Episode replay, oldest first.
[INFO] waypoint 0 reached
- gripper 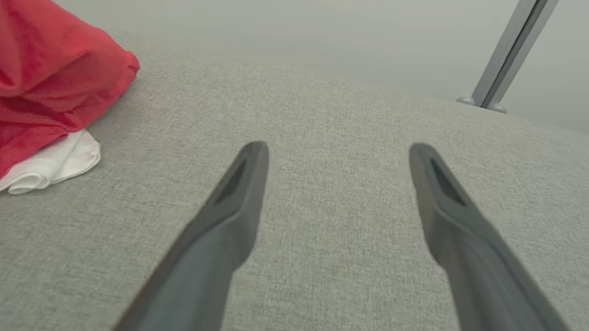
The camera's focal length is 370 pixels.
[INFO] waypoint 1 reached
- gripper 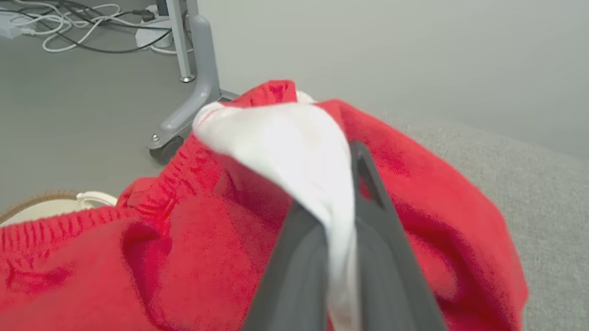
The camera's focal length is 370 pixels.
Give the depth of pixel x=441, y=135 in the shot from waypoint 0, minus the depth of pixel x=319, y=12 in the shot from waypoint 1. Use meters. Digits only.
-0.268

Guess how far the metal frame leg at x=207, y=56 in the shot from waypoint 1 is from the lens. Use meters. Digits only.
0.771

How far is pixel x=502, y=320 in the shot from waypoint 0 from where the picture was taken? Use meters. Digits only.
0.058

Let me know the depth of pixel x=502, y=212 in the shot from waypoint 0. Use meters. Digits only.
0.262

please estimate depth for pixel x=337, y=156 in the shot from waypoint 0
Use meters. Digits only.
0.287

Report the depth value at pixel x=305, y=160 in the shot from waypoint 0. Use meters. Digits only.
0.278

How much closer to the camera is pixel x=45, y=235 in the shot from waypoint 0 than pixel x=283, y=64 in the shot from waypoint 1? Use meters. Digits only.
0.498

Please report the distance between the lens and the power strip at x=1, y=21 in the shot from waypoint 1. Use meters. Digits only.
1.126

